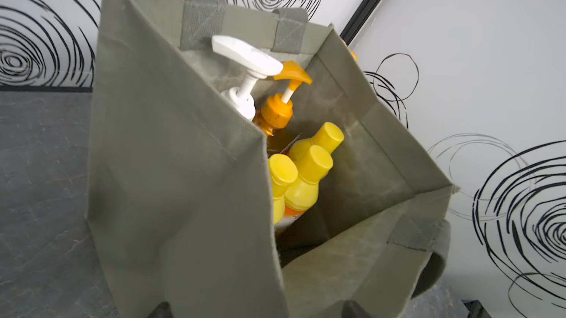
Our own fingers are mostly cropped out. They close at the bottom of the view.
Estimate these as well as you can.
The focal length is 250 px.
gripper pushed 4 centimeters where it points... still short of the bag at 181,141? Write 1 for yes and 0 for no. 1
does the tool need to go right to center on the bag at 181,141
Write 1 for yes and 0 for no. 0
